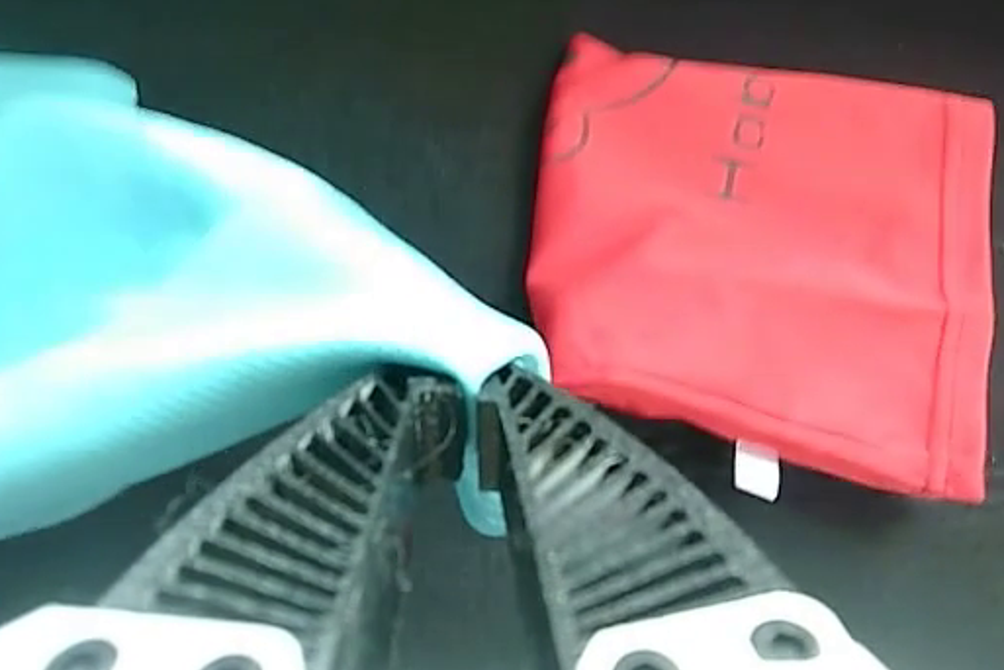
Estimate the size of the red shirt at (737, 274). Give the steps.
True size ≈ 15.5 cm
Edges: (531, 250), (992, 304)
Size in pixels = √((992 - 531)² + (304 - 250)²) = 464 px
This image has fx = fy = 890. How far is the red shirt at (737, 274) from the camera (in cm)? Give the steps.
Distance from the camera = focal length · true size / size in pixels = 890 · 15.5 / 464 = 29.7 cm
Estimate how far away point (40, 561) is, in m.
0.245
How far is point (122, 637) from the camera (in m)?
0.074
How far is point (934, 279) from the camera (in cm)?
29.9
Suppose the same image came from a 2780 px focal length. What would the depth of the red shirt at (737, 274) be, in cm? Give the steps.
Distance from the camera = focal length · true size / size in pixels = 2780 · 15.5 / 464 = 92.9 cm
